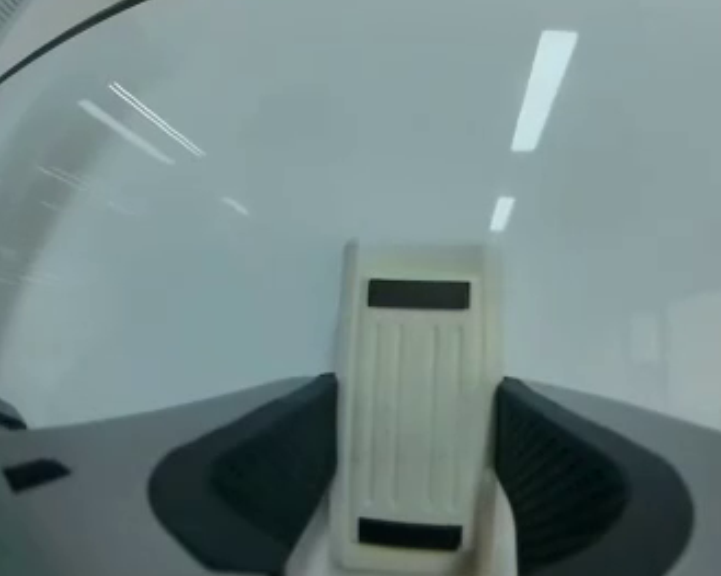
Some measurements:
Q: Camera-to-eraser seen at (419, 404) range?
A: 10.0 centimetres.
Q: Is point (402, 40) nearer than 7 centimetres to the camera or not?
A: No.
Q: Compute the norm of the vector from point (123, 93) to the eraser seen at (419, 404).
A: 31.0 centimetres.
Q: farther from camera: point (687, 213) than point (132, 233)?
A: No.
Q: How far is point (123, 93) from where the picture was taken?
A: 21.9 centimetres.
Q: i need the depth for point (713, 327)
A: 9.6 centimetres.
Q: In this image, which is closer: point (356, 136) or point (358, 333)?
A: Point (358, 333).
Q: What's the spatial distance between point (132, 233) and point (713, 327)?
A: 30.6 centimetres.
